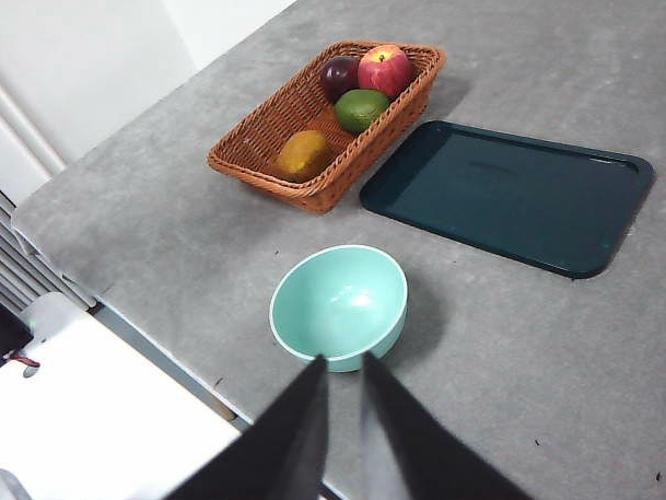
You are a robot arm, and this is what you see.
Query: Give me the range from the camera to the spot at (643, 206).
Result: Approximately 45.6 cm.
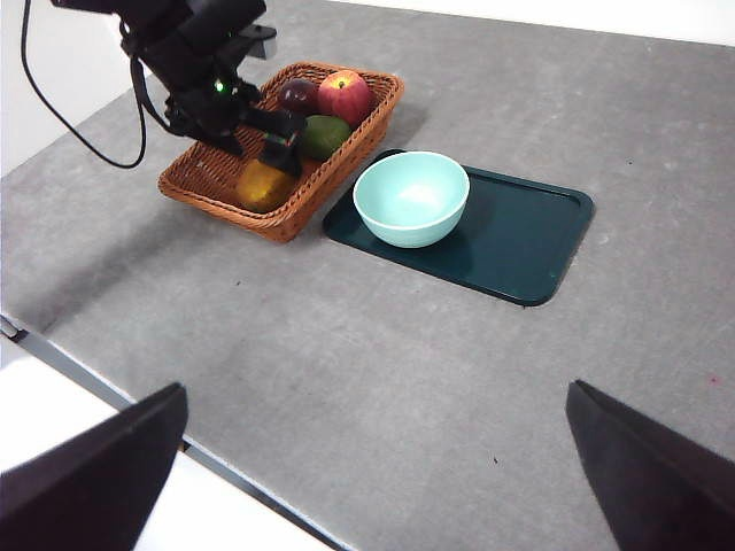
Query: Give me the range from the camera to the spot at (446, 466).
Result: Approximately 40.6 cm.
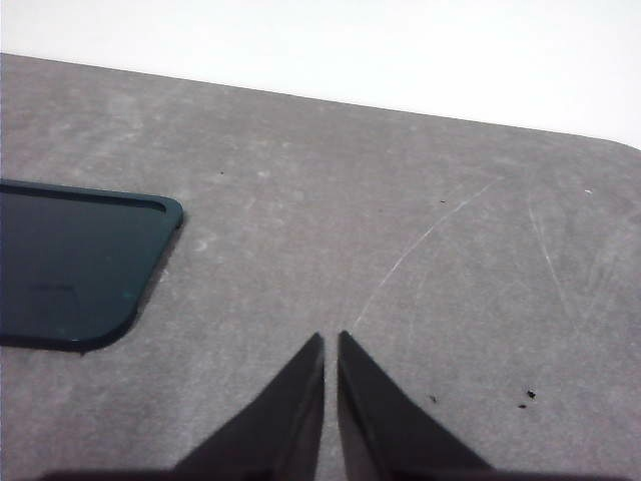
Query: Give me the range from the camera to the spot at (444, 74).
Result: Approximately 65.8 cm.
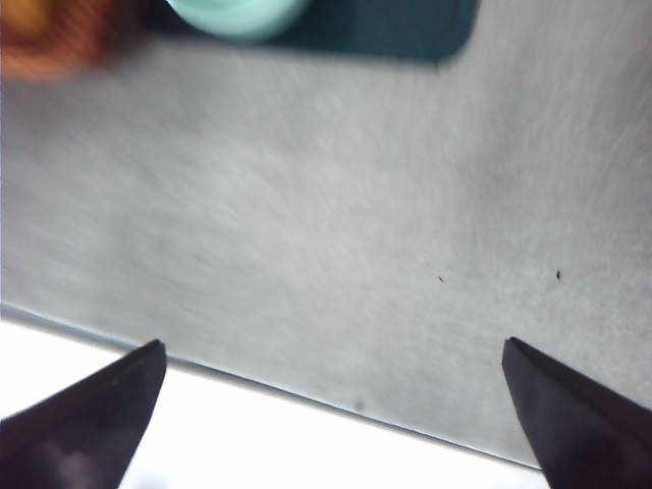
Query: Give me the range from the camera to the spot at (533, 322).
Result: Approximately 30.5 cm.
